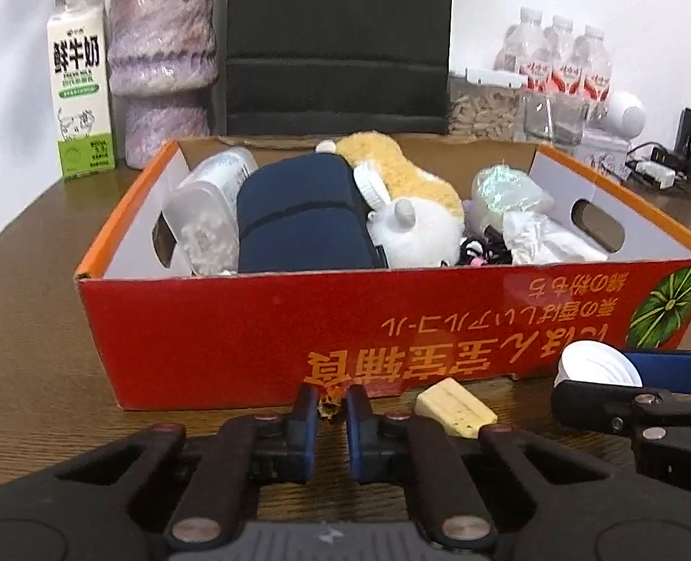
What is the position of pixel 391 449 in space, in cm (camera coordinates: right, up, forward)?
(1.0, -3.7, 9.6)

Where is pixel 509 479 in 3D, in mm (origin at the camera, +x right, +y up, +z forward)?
(30, -36, 75)

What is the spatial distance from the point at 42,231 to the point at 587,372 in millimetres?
432

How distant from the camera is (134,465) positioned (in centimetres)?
7.3

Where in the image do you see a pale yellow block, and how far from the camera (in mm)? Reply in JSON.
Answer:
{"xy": [455, 411], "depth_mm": 185}

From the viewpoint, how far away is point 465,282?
0.175m

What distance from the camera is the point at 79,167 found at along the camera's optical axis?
49.3 cm

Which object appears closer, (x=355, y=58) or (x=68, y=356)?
(x=68, y=356)

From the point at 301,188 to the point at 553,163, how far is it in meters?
0.249

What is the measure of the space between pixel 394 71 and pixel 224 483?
0.501 meters

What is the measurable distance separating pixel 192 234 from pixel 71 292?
0.099 m

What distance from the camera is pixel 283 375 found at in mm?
187

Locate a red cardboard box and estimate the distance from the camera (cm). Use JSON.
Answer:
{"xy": [275, 339], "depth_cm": 17.5}

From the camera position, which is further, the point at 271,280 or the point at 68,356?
the point at 68,356

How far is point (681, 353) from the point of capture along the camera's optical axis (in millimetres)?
156

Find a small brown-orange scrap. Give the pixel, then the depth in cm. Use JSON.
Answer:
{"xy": [329, 409], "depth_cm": 19.6}

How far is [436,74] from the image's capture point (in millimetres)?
488

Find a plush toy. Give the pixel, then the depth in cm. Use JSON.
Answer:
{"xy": [417, 215], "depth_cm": 24.6}

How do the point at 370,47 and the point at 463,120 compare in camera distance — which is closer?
the point at 370,47

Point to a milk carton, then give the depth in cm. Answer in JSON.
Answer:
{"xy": [81, 86], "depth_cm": 44.7}

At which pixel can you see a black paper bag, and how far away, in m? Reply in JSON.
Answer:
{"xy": [340, 18], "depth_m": 0.449}

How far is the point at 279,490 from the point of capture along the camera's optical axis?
16.2 centimetres

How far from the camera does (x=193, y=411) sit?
0.633 ft
